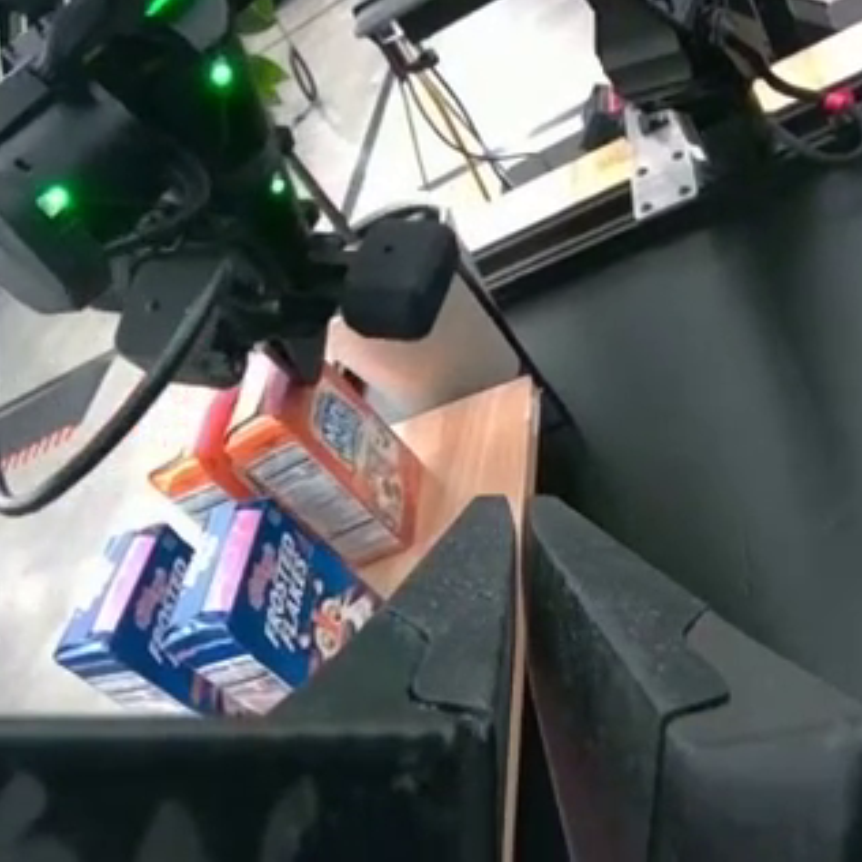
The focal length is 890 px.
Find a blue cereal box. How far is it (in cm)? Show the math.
Location: (279, 604)
Opposite edges: (199, 676), (314, 538)
Apparent size = √((314 - 199)² + (676 - 538)²) = 180 px
Physical size ≈ 8.1 cm
Distance = focal length · physical size / apparent size = 890 · 8.1 / 180 = 40.0 cm
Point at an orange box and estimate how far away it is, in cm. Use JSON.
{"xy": [323, 456], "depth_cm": 48.0}
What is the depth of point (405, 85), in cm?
122.9
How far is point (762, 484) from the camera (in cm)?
46.9
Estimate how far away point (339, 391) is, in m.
0.519
